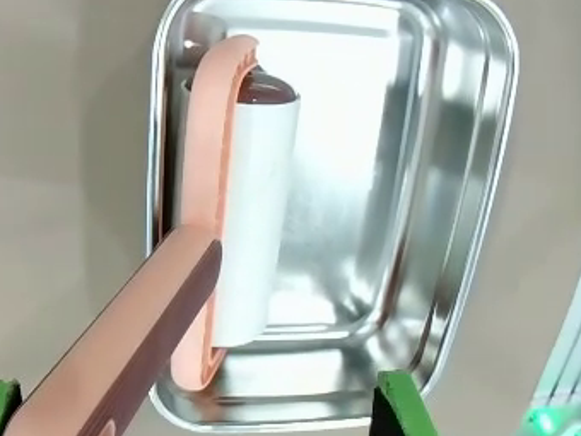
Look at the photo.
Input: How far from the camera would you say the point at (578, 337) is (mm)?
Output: 570
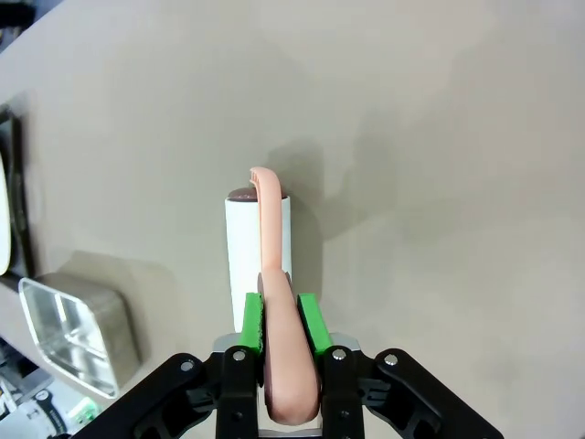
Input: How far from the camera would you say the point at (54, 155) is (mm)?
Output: 318
